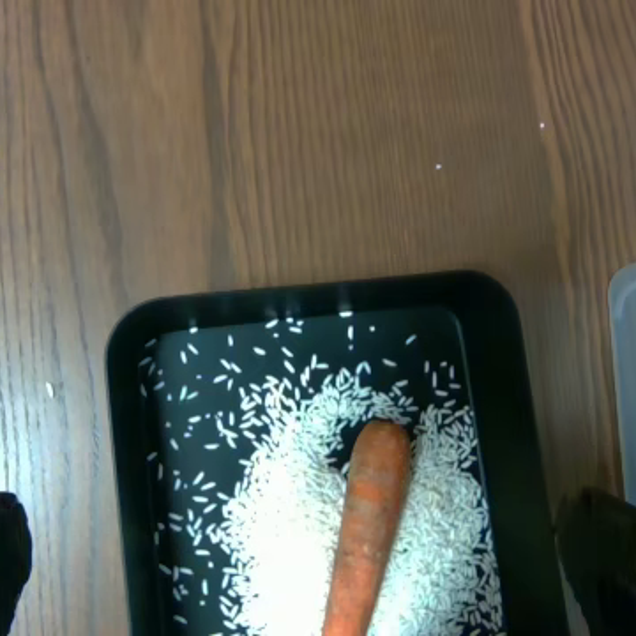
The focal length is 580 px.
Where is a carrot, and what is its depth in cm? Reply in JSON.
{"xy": [382, 449], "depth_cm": 26.4}
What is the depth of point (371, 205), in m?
0.307
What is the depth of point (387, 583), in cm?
27.8
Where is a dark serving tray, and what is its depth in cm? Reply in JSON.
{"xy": [453, 308], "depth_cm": 29.9}
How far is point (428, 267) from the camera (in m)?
0.308
